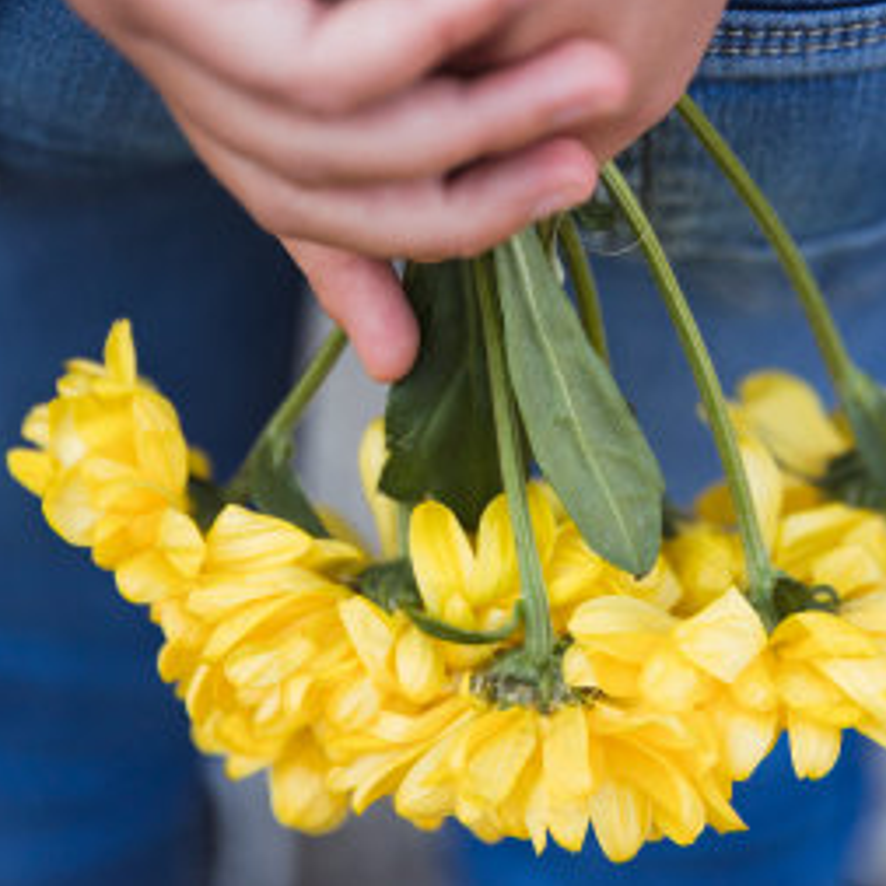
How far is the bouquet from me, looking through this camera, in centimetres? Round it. Maybe 49 centimetres.
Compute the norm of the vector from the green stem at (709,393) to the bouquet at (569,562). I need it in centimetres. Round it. About 4 centimetres, straight-line.
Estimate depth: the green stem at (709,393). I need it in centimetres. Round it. I'd say 49 centimetres.
